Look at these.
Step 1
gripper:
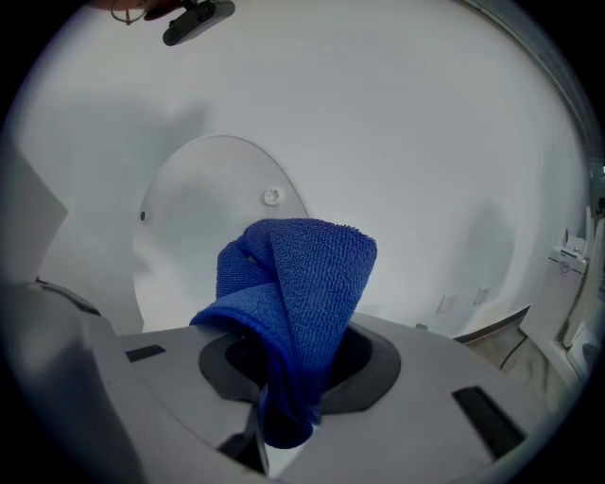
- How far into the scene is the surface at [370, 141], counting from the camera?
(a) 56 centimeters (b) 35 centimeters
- (b) 35 centimeters
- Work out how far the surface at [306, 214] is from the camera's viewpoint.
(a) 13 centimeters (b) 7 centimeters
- (a) 13 centimeters
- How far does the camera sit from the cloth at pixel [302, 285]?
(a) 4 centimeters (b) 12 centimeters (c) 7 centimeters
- (c) 7 centimeters
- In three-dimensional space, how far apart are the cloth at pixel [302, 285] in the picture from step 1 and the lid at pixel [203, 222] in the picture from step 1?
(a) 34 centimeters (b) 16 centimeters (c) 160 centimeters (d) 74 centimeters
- (b) 16 centimeters
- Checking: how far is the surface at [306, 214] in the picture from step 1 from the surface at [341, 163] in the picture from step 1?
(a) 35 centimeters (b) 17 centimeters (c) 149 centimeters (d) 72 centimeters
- (a) 35 centimeters
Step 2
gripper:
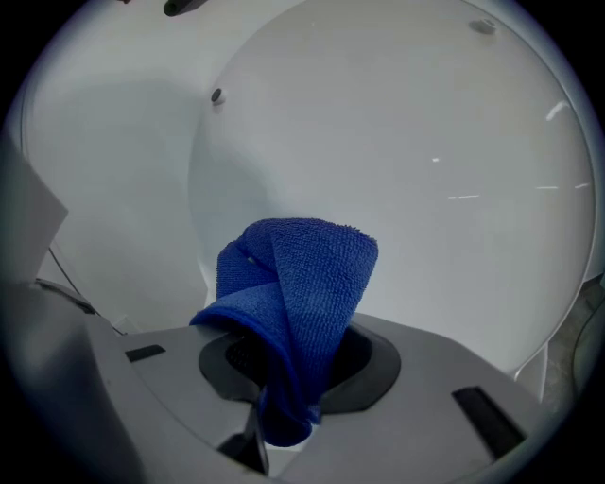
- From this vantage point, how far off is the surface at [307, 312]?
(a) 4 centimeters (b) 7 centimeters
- (b) 7 centimeters
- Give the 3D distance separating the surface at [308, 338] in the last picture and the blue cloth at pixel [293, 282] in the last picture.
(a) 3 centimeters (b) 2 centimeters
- (a) 3 centimeters
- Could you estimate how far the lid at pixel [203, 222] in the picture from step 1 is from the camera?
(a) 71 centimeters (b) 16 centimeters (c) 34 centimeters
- (b) 16 centimeters
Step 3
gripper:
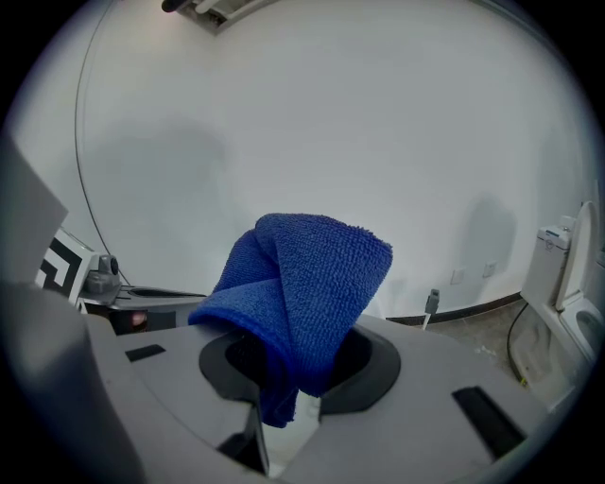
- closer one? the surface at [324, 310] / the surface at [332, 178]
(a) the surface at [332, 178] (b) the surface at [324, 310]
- (b) the surface at [324, 310]
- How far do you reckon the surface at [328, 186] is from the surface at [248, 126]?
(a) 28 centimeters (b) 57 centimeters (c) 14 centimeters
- (b) 57 centimeters
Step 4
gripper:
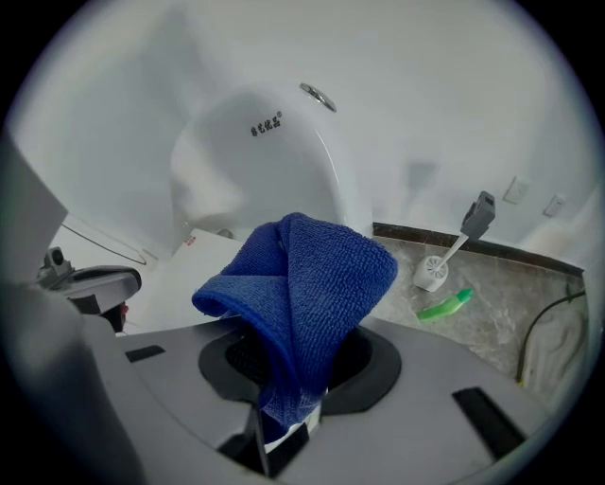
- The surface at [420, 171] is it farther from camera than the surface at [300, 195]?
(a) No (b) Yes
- (b) Yes
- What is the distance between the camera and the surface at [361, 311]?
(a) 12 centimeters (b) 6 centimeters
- (b) 6 centimeters
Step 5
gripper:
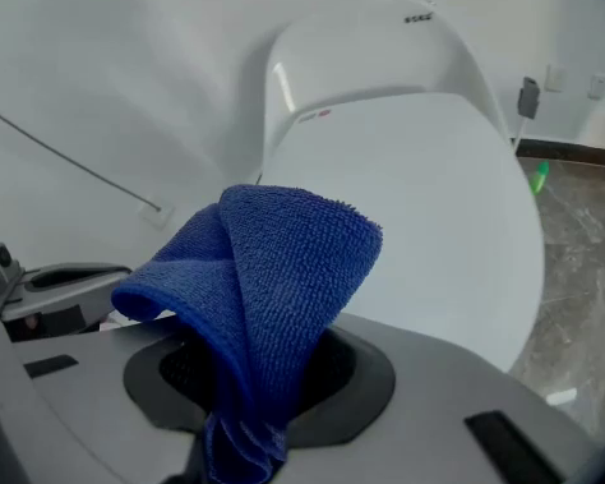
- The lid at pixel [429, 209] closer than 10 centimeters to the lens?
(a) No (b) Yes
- (a) No
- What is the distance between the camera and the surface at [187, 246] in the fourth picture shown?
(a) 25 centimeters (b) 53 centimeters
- (a) 25 centimeters
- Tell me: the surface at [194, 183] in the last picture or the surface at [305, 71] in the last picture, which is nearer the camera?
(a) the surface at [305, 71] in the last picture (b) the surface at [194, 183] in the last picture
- (a) the surface at [305, 71] in the last picture
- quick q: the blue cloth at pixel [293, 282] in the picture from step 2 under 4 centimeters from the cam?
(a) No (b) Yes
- (a) No
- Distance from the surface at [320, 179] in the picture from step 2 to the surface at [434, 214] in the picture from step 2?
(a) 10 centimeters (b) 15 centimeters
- (a) 10 centimeters
